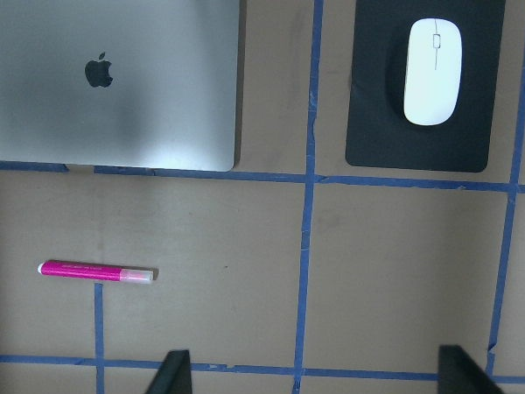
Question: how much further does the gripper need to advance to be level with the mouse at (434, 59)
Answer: Looks like 29.8 cm.

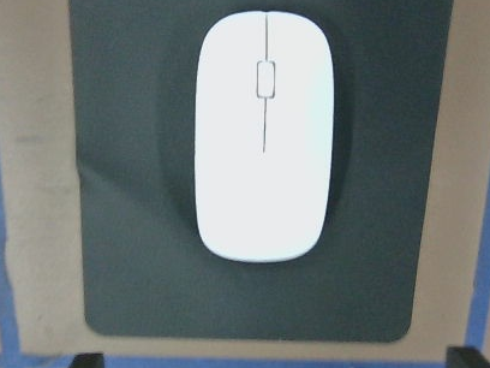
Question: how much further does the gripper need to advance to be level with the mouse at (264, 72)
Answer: Looks like 7.7 cm.

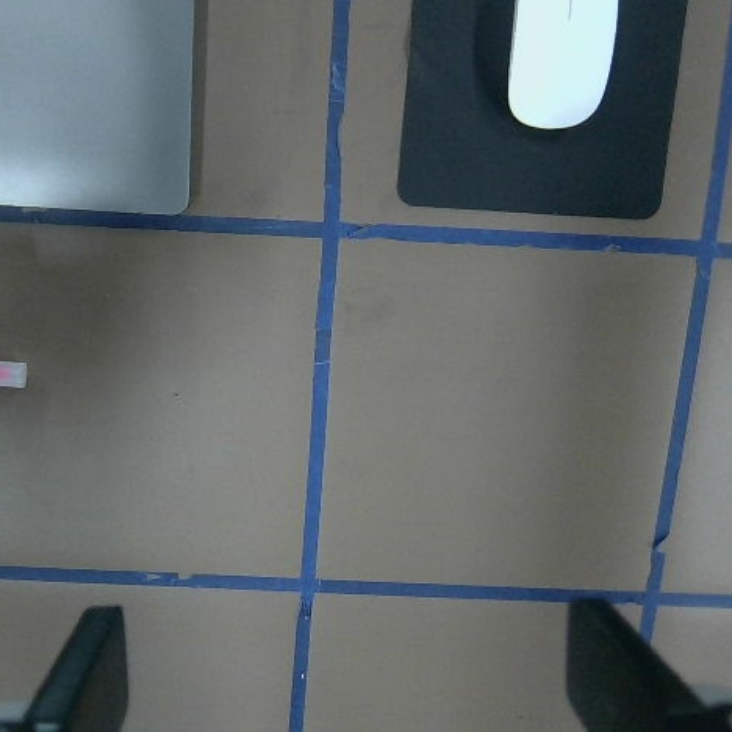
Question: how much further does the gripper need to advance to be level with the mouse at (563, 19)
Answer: Looks like 27.9 cm.

